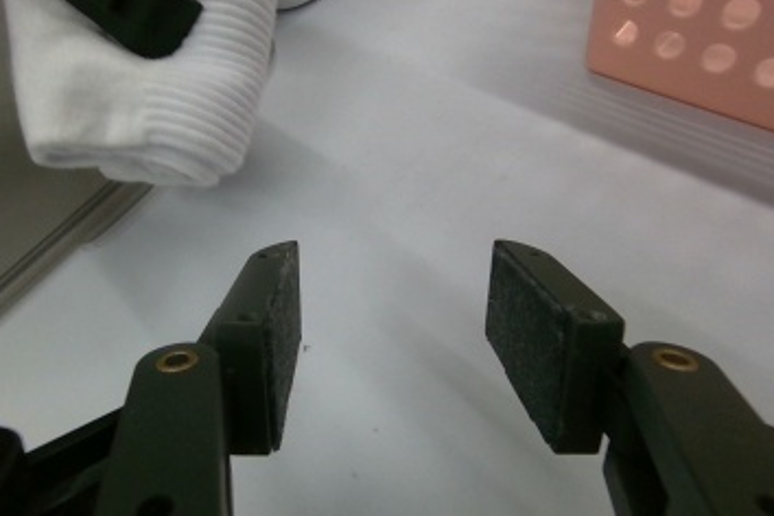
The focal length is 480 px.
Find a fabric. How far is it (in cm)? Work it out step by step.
Position in the image: (151, 119)
Endpoints: (16, 88), (261, 88)
Apparent size = 261 - 16 = 245 px
Real size ~ 6.8 cm
Depth = focal length * real size / apparent size = 480 * 6.8 / 245 = 13.3 cm
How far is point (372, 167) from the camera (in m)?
0.19
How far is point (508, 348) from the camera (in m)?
0.09
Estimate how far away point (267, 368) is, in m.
0.07
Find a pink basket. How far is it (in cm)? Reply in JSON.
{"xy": [718, 49], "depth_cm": 14.7}
